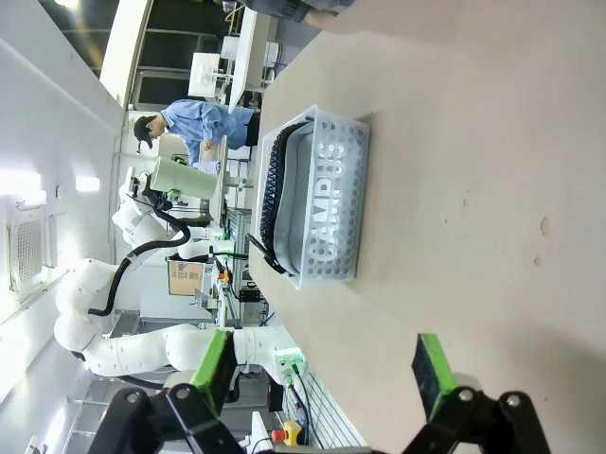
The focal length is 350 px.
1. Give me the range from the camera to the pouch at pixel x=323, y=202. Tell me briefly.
Measured from the camera, the pouch at pixel x=323, y=202 is 15 in away.
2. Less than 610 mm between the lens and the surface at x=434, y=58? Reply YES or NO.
YES.
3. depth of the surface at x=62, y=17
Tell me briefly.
The distance between the lens and the surface at x=62, y=17 is 120 in.
